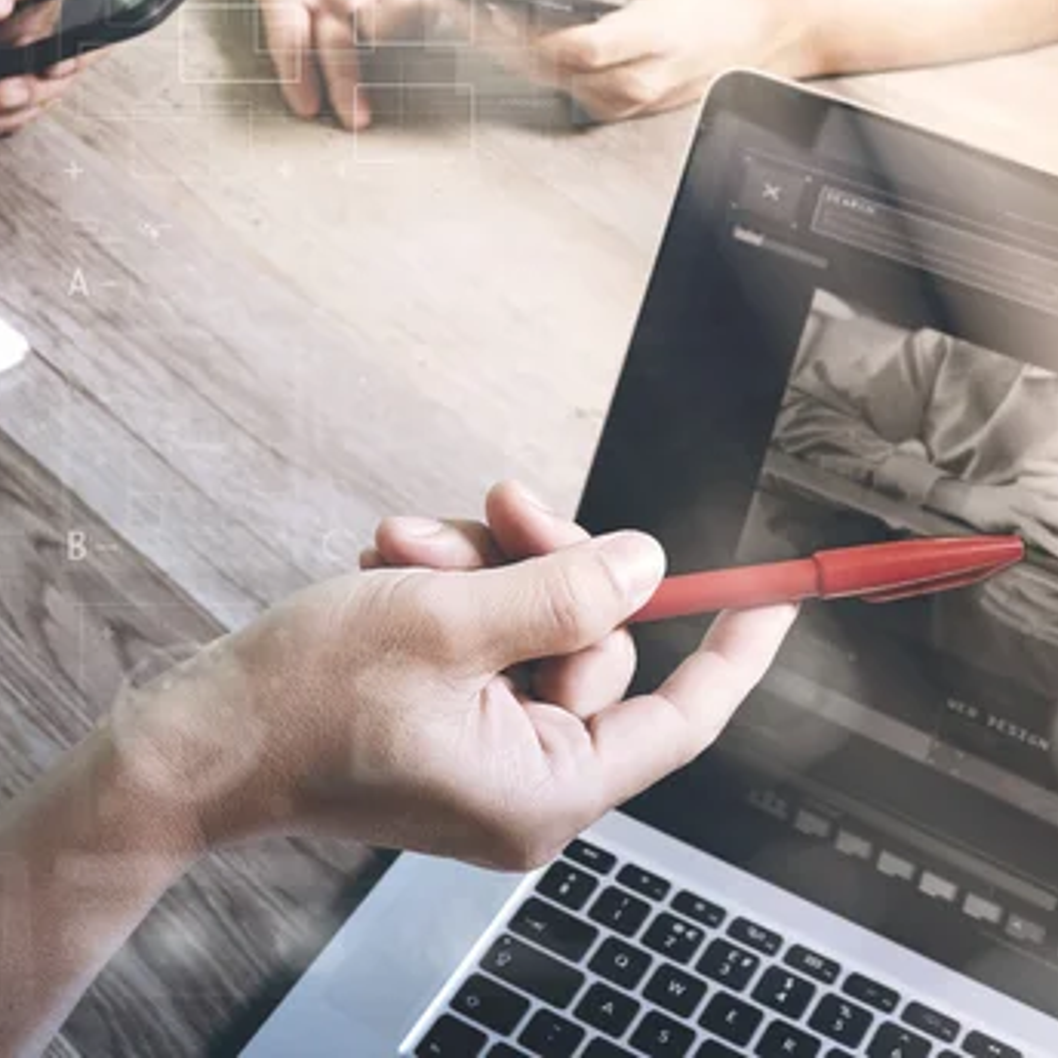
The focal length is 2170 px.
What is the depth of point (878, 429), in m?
0.559
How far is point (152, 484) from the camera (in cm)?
64.7
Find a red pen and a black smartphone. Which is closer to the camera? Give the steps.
Red pen: pixel (838, 576), depth ≈ 53.7 cm
Black smartphone: pixel (63, 23), depth ≈ 74.4 cm
Compare the depths: 53.7 < 74.4
Closer: red pen
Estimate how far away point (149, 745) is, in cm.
54.8
